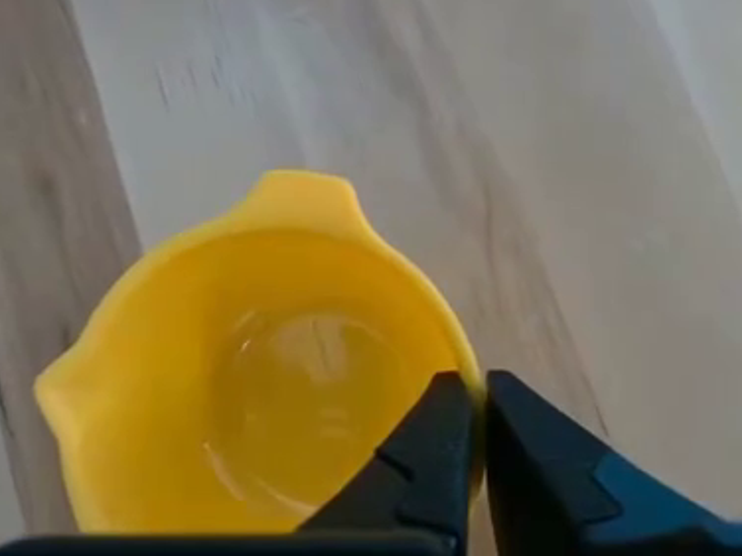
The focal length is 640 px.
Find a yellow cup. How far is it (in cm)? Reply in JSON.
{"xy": [271, 338], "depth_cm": 13.9}
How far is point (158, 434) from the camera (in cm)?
12.1
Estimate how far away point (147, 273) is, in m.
0.11
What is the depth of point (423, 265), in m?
0.15
